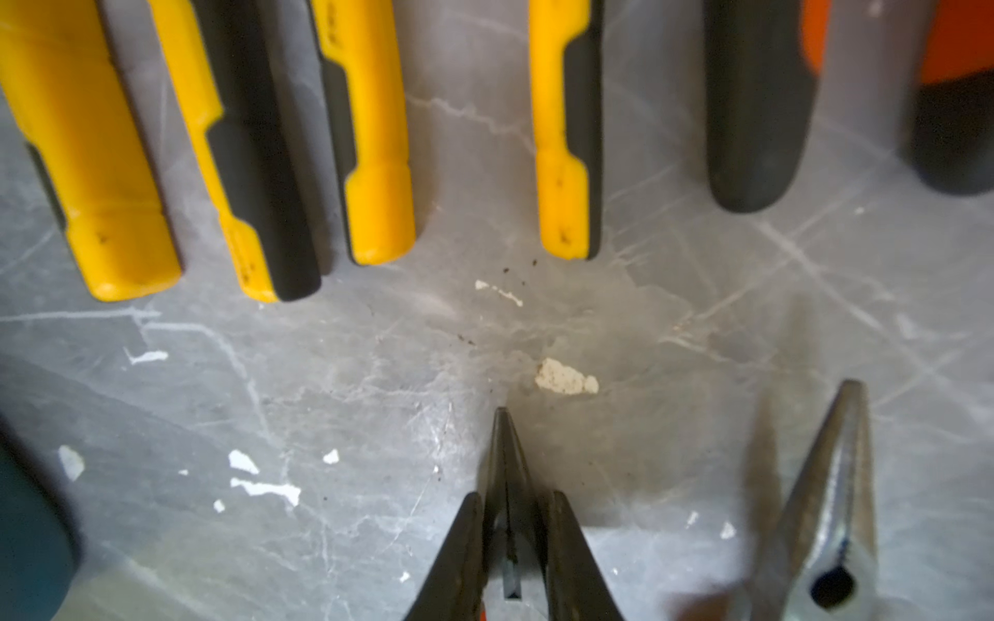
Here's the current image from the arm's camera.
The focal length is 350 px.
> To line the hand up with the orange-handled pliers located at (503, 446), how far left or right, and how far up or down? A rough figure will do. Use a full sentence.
Centering the claw on the orange-handled pliers located at (503, 446) means moving it 1 mm left and 21 mm up.
